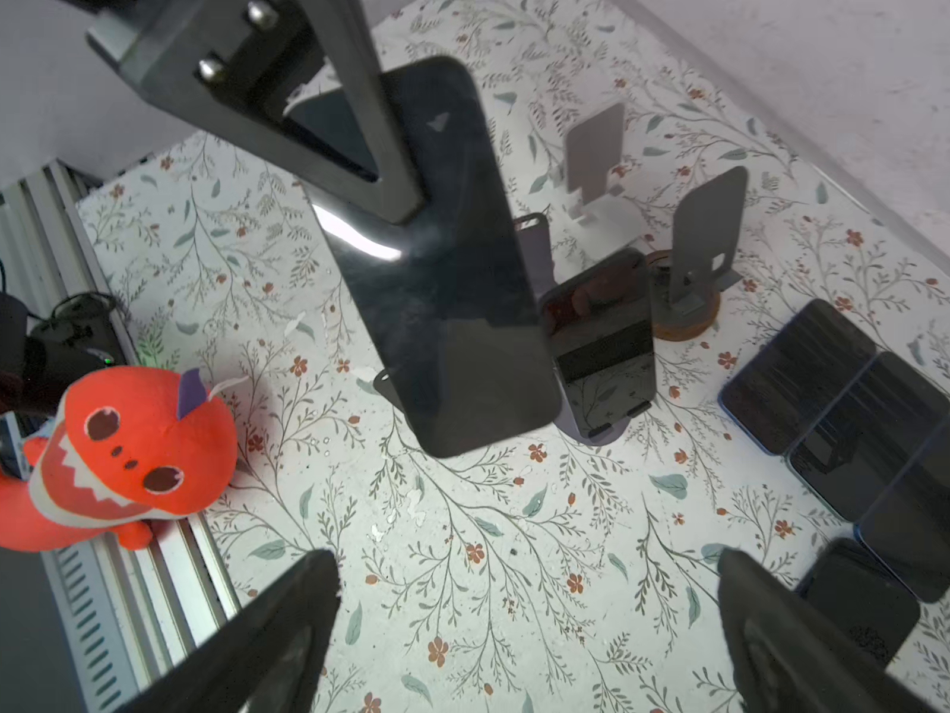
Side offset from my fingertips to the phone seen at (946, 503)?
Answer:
Something like 35.2 centimeters to the right.
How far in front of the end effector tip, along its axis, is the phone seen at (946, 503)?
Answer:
17.6 centimeters along the approach axis.
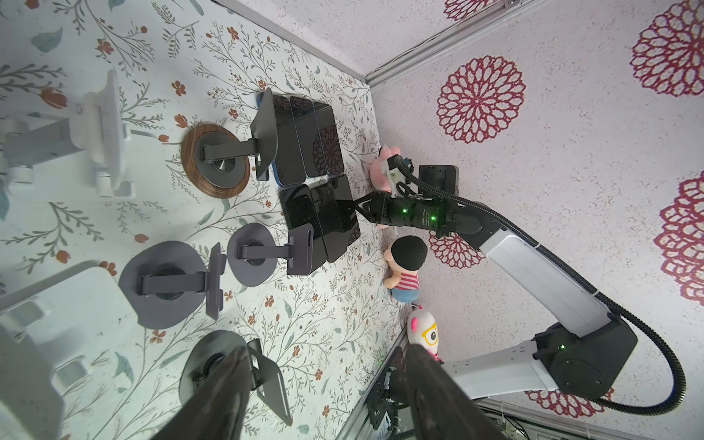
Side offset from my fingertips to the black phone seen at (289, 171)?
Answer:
Something like 6.8 centimeters to the left.
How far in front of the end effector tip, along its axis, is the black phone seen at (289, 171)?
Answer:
36.2 centimeters along the approach axis.
